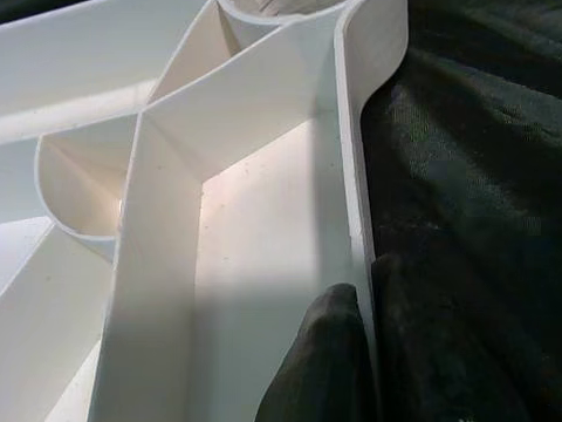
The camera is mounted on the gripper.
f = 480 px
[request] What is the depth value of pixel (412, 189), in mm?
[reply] 133 millimeters.
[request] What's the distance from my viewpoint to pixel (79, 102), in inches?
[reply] 8.7 inches or so.
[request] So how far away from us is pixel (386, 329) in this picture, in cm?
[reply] 7.3 centimeters or so.
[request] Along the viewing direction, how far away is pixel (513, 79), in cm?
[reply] I'd estimate 14.2 centimeters.
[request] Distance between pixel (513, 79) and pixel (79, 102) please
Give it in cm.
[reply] I get 18.0 centimeters.
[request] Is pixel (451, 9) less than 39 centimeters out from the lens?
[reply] yep
